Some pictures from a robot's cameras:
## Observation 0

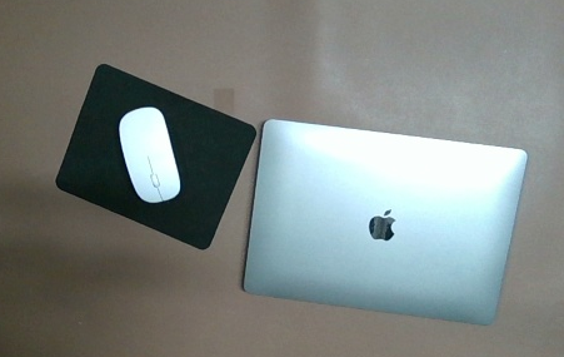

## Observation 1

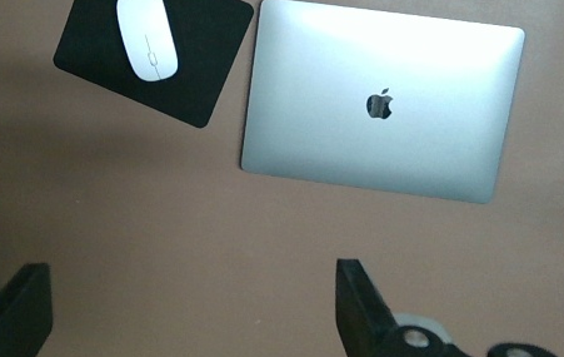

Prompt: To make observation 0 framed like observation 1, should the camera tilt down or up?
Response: down

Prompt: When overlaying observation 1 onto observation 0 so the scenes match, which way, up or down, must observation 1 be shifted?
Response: down

